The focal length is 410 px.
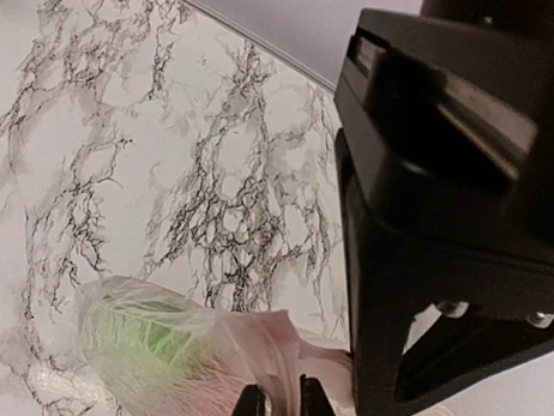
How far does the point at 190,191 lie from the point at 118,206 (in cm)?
8.8

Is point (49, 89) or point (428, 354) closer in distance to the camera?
point (428, 354)

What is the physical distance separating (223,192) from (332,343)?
0.24m

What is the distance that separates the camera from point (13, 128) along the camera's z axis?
34.3cm

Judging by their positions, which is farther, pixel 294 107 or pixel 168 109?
pixel 294 107

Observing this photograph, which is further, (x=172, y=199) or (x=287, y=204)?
(x=287, y=204)

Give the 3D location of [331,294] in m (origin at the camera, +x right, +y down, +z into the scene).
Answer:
(0.073, 0.115, 0.540)

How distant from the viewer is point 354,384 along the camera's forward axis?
90 millimetres

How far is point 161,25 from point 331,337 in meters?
0.47

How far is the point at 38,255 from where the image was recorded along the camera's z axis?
330 mm

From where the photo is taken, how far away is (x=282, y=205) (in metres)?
0.53

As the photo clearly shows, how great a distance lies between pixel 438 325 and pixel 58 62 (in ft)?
1.47

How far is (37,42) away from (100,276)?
0.876 feet

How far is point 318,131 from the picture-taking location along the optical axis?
63.1 centimetres

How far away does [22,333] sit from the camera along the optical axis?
11.79 inches

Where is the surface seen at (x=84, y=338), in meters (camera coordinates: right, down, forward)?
(-0.173, 0.119, 0.333)

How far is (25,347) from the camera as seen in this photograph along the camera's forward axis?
0.976 feet

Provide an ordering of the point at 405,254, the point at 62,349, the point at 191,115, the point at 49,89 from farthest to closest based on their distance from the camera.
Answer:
the point at 191,115 → the point at 49,89 → the point at 62,349 → the point at 405,254

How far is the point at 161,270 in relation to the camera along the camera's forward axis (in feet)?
1.32

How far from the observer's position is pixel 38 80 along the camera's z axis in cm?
37.2

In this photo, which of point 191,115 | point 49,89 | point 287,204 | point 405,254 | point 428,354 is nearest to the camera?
point 405,254

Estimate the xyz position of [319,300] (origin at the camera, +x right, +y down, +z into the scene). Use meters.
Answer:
(0.055, 0.119, 0.524)

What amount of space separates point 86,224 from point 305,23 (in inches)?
19.66
